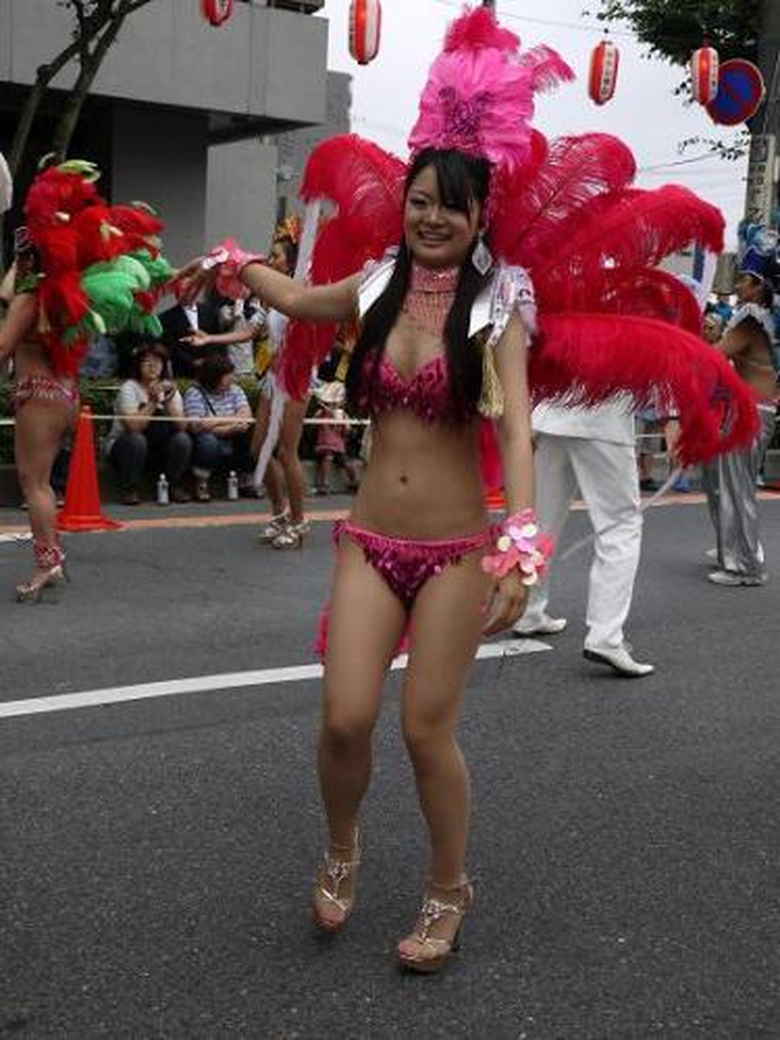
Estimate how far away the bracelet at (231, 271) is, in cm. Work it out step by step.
Edges: (200, 269), (249, 294)
Real span ≈ 11.6 cm
Span in pixels = √((249 - 200)² + (294 - 269)²) = 55 px
Focal length ≈ 1320 px
Depth = focal length · real span / span in pixels = 1320 · 11.6 / 55 = 278.4 cm
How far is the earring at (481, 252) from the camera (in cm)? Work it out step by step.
Edges: (482, 233), (482, 276)
Real span ≈ 8.3 cm
Span in pixels = 276 - 233 = 43 px
Depth = focal length · real span / span in pixels = 1320 · 8.3 / 43 = 254.8 cm
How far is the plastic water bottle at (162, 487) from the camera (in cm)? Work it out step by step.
Edges: (162, 473), (163, 505)
Real span ≈ 22.1 cm
Span in pixels = √((163 - 162)² + (505 - 473)²) = 32 px
Depth = focal length · real span / span in pixels = 1320 · 22.1 / 32 = 911.6 cm
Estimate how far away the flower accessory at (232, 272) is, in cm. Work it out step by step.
Edges: (202, 271), (247, 293)
Real span ≈ 10.6 cm
Span in pixels = √((247 - 202)² + (293 - 271)²) = 50 px
Depth = focal length · real span / span in pixels = 1320 · 10.6 / 50 = 279.8 cm
